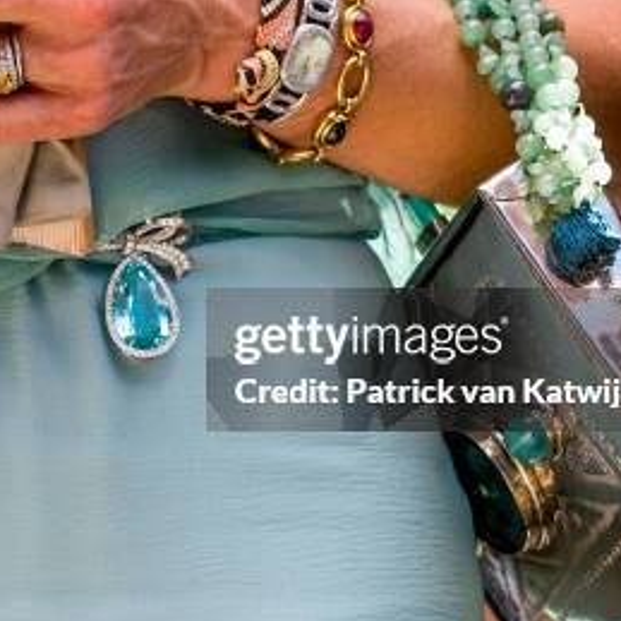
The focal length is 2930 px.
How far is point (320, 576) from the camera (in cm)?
92.0
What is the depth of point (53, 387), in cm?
93.2
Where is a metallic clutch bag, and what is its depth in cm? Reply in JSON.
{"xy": [607, 461], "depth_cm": 90.5}
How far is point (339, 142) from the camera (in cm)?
95.0
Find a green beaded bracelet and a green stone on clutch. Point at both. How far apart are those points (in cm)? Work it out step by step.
Green beaded bracelet: pixel (535, 106), depth ≈ 93.0 cm
Green stone on clutch: pixel (487, 497), depth ≈ 95.3 cm
Offset across the image ≈ 12.7 cm
Depth offset = 95.3 - 93.0 = 2.3 cm
Total distance = √(offset across the image² + depth offset²) = √(12.7² + 2.3²) = 12.9 cm
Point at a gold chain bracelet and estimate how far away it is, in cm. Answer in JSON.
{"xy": [346, 77], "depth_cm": 93.5}
